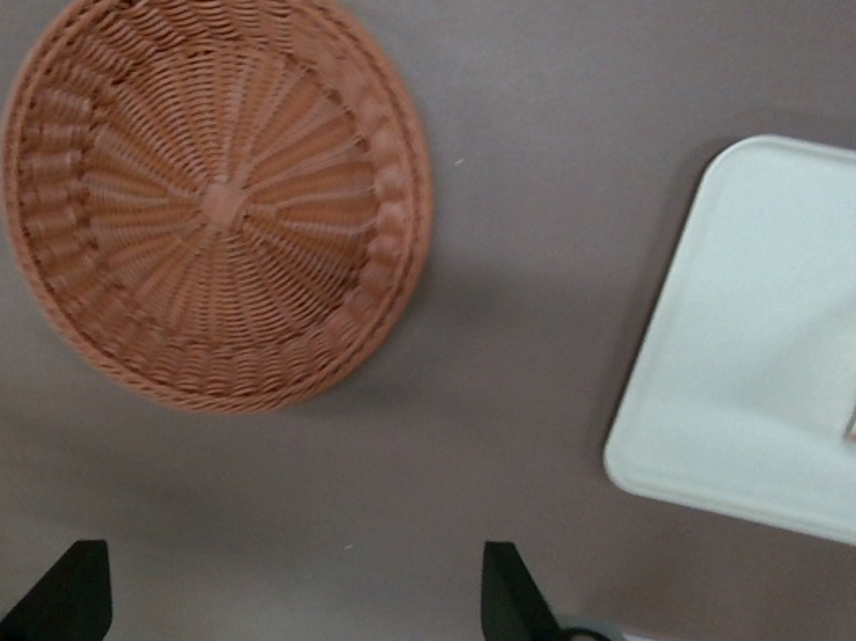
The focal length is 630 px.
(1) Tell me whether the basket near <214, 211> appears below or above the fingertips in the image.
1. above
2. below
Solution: 1
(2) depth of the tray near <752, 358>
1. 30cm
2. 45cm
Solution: 2
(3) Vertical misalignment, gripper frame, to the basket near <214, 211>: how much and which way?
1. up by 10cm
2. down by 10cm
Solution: 1
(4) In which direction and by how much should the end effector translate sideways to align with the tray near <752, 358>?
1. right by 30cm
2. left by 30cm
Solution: 1
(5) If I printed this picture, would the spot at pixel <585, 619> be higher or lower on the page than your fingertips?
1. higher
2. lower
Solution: 2
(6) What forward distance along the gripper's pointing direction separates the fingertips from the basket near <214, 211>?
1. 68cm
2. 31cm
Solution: 2
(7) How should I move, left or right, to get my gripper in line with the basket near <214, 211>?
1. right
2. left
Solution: 2
